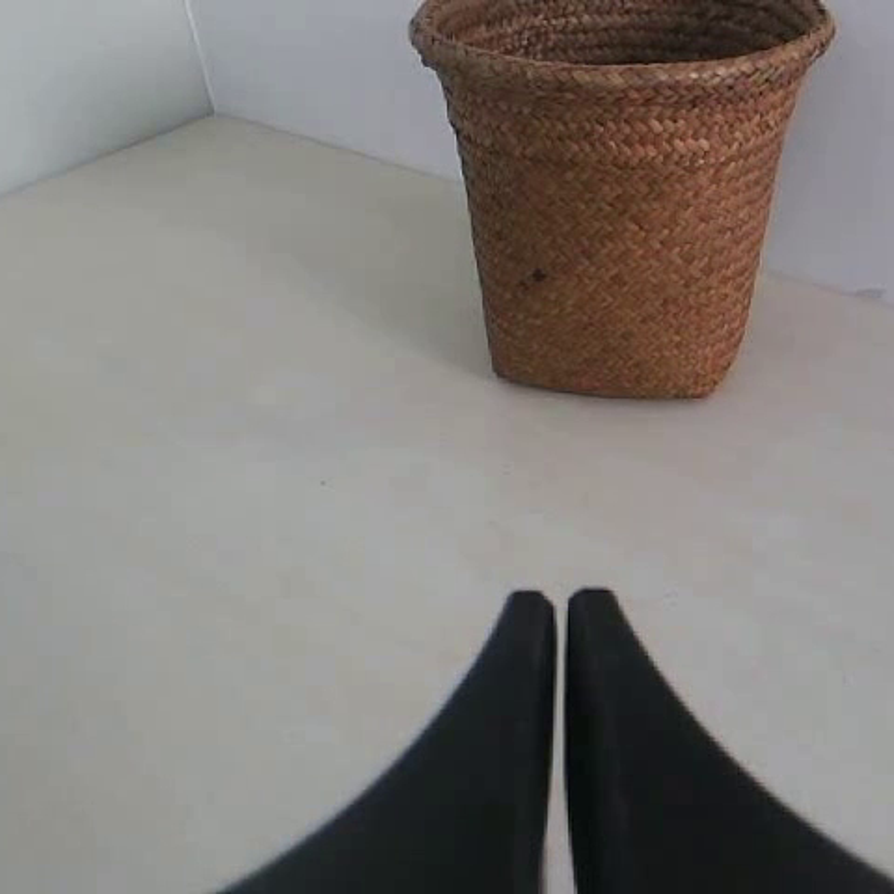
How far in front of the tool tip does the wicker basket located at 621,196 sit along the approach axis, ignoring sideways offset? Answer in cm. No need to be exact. 44cm
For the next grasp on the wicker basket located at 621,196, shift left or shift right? right
